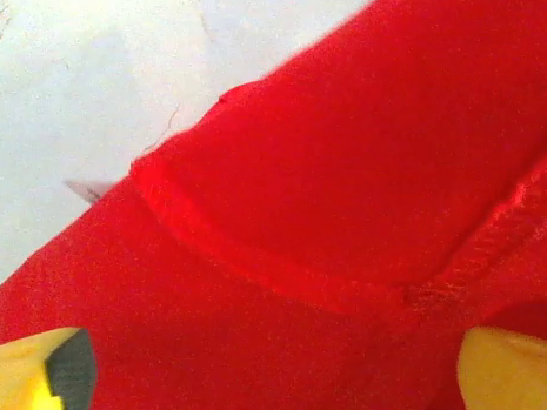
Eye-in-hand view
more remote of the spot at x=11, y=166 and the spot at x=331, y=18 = spot at x=331, y=18
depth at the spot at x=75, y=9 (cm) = 39.0
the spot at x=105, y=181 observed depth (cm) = 32.7
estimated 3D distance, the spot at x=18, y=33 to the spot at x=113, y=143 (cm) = 14.2
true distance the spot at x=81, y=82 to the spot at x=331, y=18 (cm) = 22.1
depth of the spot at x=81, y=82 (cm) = 36.0
